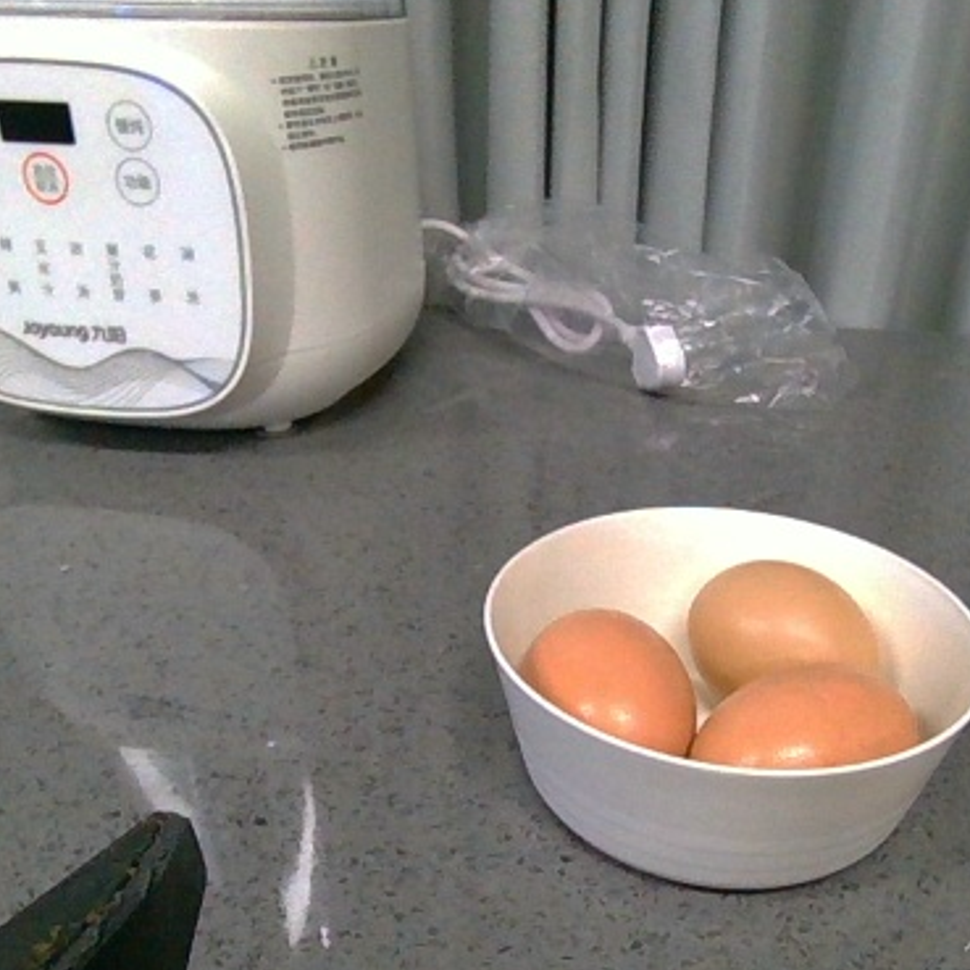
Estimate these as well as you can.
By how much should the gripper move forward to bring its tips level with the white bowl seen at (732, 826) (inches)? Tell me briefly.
3.5 inches.

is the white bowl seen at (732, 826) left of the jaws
No

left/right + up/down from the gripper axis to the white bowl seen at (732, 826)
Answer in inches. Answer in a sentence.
The gripper should go 1.4 inches right and 3.0 inches down.

